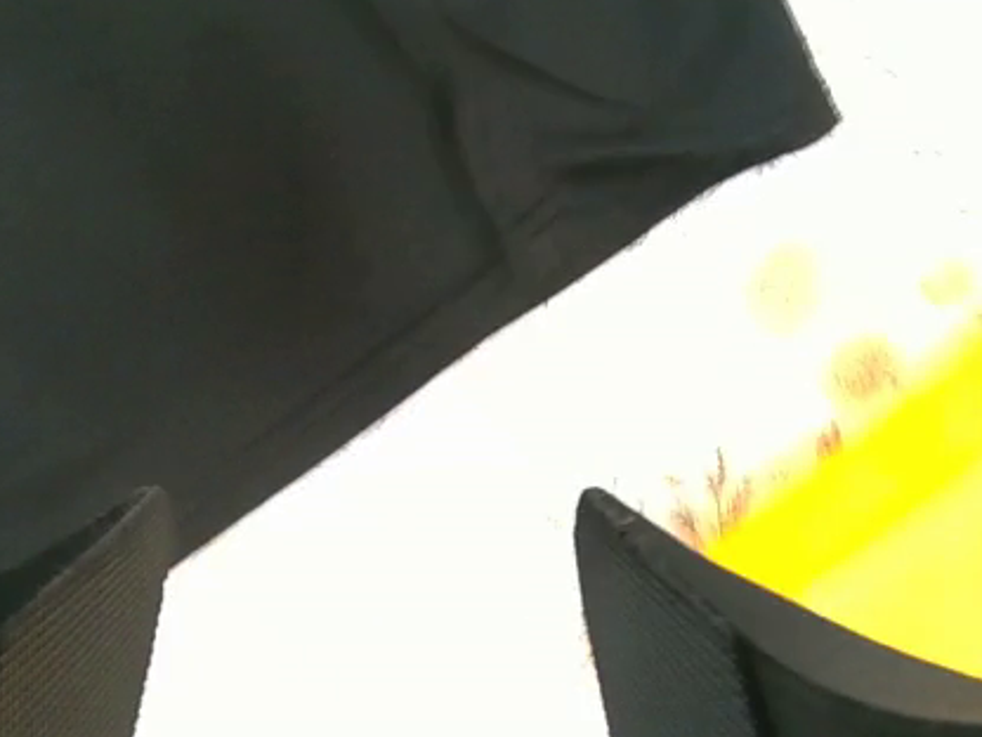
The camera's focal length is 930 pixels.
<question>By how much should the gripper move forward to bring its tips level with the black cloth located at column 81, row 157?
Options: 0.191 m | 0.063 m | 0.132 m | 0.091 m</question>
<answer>0.132 m</answer>
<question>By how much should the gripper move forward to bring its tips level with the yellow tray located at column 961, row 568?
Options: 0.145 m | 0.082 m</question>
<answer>0.082 m</answer>
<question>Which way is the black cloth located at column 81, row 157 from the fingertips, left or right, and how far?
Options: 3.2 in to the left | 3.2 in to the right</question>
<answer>3.2 in to the left</answer>
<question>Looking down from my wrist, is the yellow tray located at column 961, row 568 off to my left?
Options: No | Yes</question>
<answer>No</answer>
